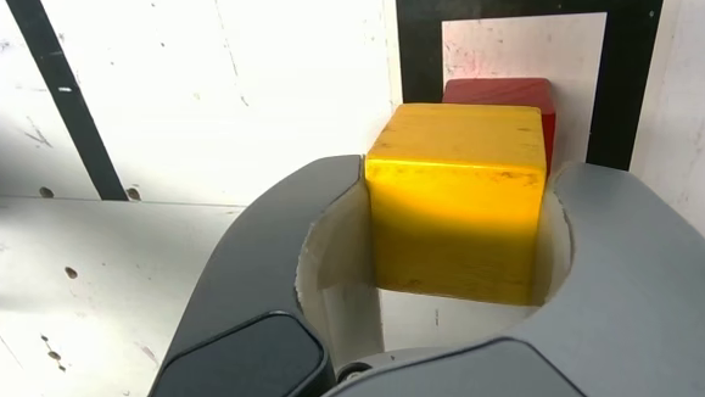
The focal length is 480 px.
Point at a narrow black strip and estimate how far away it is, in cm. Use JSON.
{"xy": [48, 59], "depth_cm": 24.0}
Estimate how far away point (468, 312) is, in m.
0.270
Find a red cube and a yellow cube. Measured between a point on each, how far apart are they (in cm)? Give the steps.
Red cube: pixel (504, 95), depth ≈ 18.2 cm
Yellow cube: pixel (460, 199), depth ≈ 10.6 cm
Gap across the image ≈ 5.1 cm
Depth gap = 18.2 - 10.6 = 7.6 cm
Straight-line distance = √(gap across the image² + depth gap²) = √(5.1² + 7.6²) = 9.2 cm
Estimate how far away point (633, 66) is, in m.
0.183
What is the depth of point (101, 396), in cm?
41.7
